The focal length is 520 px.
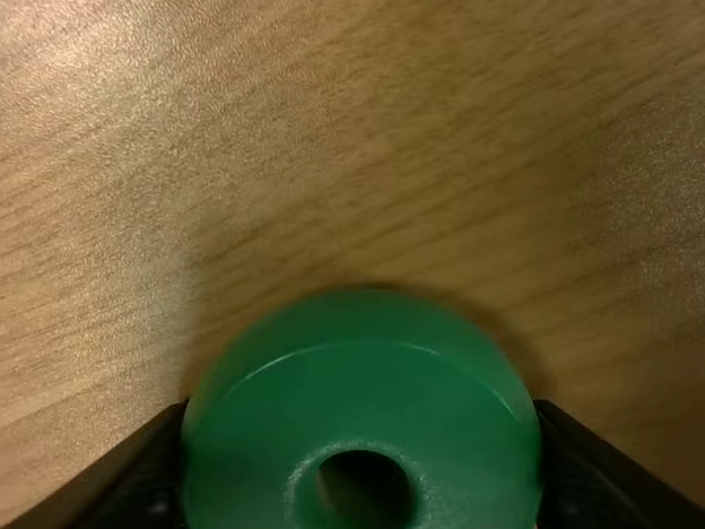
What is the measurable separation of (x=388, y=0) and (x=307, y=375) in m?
0.06

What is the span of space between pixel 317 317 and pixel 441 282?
0.077ft

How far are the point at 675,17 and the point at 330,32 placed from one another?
5.1 cm

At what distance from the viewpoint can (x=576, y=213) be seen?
0.08m

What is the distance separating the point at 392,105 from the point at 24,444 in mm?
90

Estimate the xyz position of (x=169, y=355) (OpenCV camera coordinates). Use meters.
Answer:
(-0.032, 0.016, 0.091)

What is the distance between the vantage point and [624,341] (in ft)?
0.30

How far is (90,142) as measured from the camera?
0.08m

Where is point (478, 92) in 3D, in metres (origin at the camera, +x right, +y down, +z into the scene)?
(0.019, -0.026, 0.078)

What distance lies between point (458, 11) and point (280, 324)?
0.174 ft

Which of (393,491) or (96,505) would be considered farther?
(393,491)

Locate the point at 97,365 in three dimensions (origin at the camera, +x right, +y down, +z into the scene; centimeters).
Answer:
(-4.5, 1.8, 9.1)

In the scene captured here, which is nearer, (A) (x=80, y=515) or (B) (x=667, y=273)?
(A) (x=80, y=515)

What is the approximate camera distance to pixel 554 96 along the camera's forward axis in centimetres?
7.8

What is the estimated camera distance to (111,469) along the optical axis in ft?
0.22

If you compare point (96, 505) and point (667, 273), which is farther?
point (667, 273)

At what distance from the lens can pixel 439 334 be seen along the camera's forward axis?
0.240 ft

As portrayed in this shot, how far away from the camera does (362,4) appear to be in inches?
2.90

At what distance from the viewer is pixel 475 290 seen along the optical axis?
0.286 ft

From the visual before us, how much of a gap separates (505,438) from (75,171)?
77 millimetres

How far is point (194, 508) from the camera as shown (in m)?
0.08
